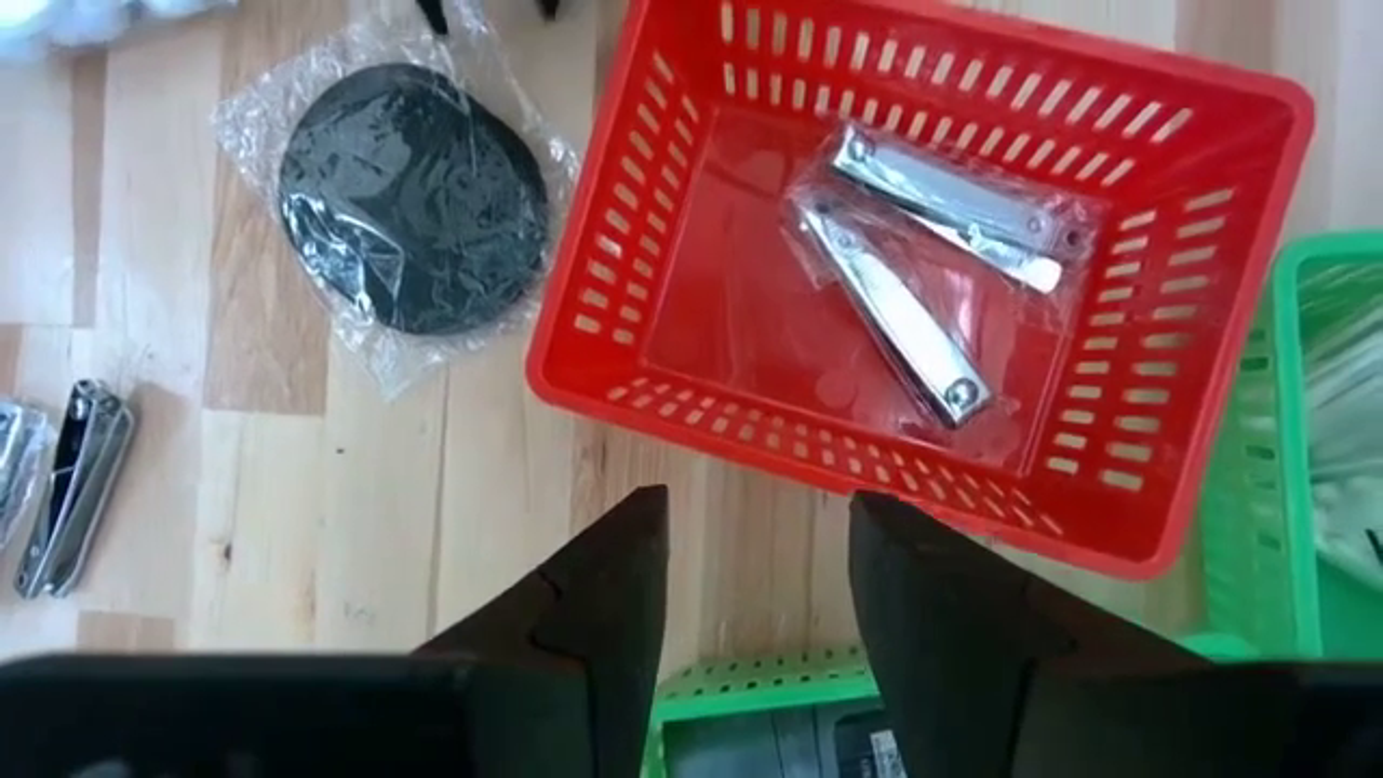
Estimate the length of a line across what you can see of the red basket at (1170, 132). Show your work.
True size ≈ 15.1 cm
Opposite edges: (593, 144), (1240, 341)
Size in the image = √((1240 − 593)² + (341 − 144)²) = 676 px
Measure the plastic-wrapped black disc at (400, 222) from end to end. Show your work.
True size ≈ 7.7 cm
Opposite edges: (344, 294), (487, 112)
Size in the image = √((487 − 344)² + (294 − 112)²) = 231 px
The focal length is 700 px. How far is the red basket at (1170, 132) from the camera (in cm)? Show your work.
Distance from the camera = focal length × true size / size in the image = 700 × 15.1 / 676 = 15.6 cm
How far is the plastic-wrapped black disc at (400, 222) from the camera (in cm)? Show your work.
Distance from the camera = focal length × true size / size in the image = 700 × 7.7 / 231 = 23.3 cm
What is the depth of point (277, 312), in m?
0.238
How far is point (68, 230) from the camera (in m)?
0.248
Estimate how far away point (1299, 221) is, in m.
0.201
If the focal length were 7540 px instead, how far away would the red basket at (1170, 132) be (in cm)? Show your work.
Distance from the camera = focal length × true size / size in the image = 7540 × 15.1 / 676 = 168.4 cm
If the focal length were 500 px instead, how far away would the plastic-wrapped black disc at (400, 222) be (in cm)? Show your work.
Distance from the camera = focal length × true size / size in the image = 500 × 7.7 / 231 = 16.7 cm
